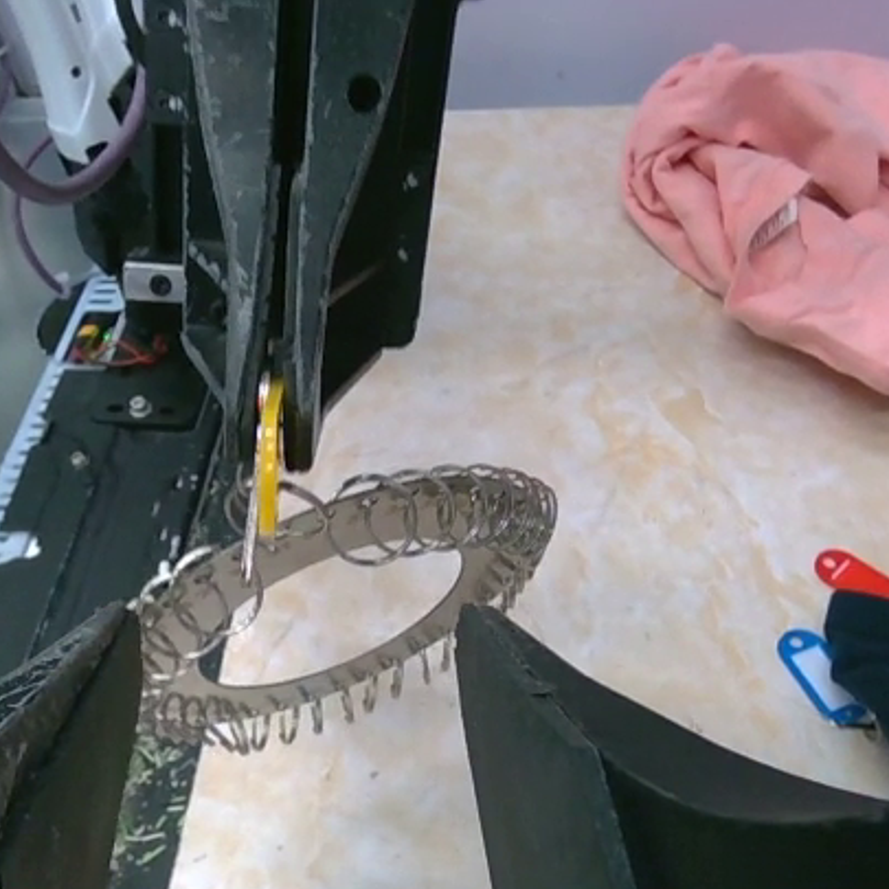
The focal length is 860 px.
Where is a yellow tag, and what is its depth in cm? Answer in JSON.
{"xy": [271, 418], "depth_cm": 15.1}
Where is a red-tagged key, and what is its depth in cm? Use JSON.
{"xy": [841, 571], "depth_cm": 42.9}
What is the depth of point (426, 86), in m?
0.205
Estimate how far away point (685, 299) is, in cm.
55.3
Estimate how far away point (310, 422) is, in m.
0.159
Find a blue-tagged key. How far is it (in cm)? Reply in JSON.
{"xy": [802, 653], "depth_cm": 40.7}
